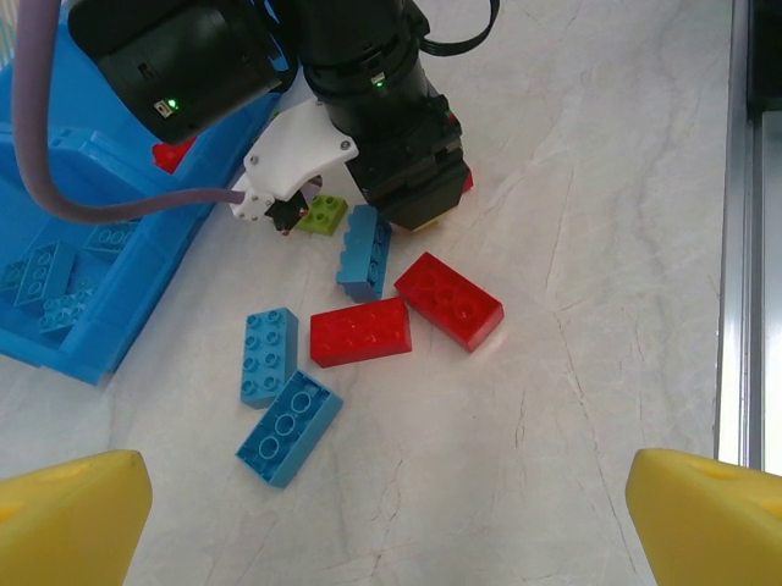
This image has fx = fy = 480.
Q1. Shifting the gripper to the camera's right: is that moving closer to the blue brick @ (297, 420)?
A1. no

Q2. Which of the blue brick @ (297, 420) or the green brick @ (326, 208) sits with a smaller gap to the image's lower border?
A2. the blue brick

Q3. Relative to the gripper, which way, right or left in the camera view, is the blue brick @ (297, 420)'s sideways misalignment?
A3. left

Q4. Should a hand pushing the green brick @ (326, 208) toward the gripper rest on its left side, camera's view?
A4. yes

